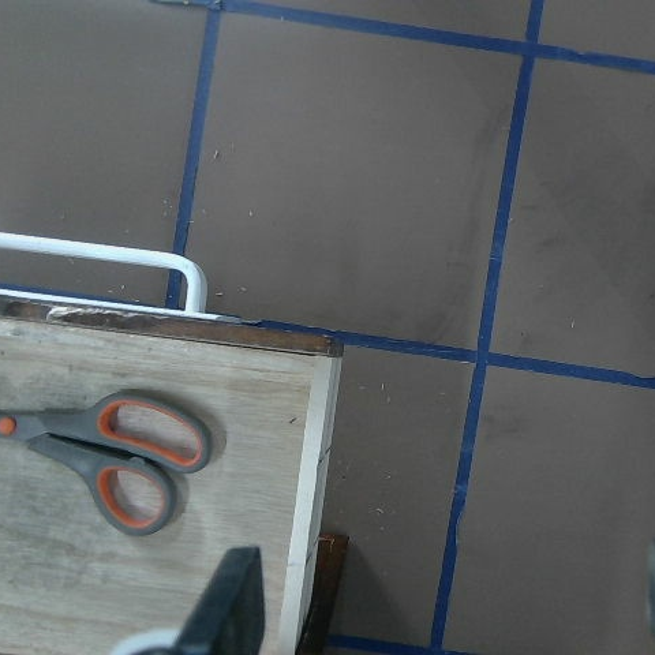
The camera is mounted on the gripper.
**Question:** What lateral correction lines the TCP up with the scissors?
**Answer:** Left: 18.2 centimeters

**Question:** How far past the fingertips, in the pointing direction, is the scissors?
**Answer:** 19.9 centimeters

